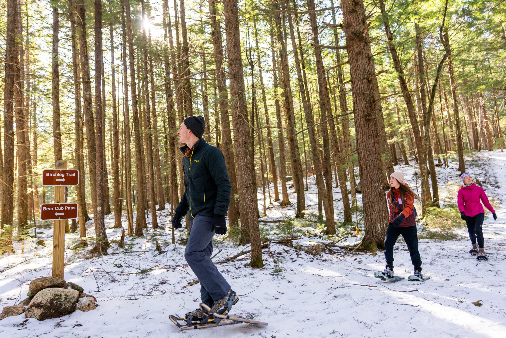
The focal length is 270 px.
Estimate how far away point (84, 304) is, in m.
4.020
